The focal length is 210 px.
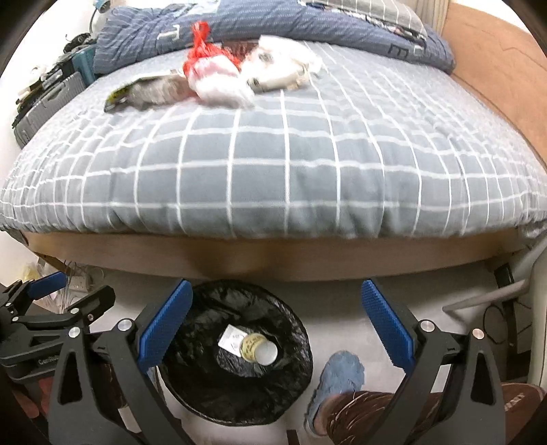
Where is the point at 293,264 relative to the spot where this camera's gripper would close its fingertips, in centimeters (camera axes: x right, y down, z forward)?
(2.1, 2.5, 18.1)

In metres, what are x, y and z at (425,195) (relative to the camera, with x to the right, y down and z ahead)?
(0.154, -0.029, 0.180)

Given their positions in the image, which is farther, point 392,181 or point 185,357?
point 185,357

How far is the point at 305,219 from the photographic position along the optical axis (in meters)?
0.188

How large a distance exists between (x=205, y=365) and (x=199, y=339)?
71 millimetres

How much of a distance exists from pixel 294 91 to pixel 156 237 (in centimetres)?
26.7

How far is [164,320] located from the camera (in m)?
0.075

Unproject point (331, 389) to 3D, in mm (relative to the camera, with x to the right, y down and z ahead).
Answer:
(136, 426, 404)

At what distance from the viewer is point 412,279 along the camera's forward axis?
2.002 ft

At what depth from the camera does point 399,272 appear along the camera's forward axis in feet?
1.218

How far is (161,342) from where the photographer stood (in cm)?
6.8

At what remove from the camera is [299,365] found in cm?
29.1

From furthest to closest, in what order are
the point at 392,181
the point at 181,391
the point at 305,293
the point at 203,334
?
1. the point at 305,293
2. the point at 203,334
3. the point at 181,391
4. the point at 392,181

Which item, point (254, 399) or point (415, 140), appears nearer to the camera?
point (415, 140)

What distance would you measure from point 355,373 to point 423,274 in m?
0.428

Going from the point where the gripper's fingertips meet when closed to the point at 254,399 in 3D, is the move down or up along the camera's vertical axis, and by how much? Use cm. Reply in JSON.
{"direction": "down", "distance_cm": 30.4}

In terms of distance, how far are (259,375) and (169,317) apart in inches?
21.07

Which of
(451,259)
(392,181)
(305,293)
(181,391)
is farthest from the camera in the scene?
(305,293)

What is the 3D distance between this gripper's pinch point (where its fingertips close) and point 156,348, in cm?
8.5

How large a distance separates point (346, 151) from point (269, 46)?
21.9 centimetres

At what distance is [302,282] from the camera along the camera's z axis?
608mm

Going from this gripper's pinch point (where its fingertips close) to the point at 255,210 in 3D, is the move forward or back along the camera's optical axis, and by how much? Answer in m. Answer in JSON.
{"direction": "forward", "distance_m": 0.051}

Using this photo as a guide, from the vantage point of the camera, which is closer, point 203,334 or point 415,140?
point 415,140

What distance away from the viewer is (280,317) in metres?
0.359

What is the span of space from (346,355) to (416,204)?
49.1 cm

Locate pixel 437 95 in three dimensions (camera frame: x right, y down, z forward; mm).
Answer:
(398, -318, 339)

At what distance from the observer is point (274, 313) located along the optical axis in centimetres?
37.6
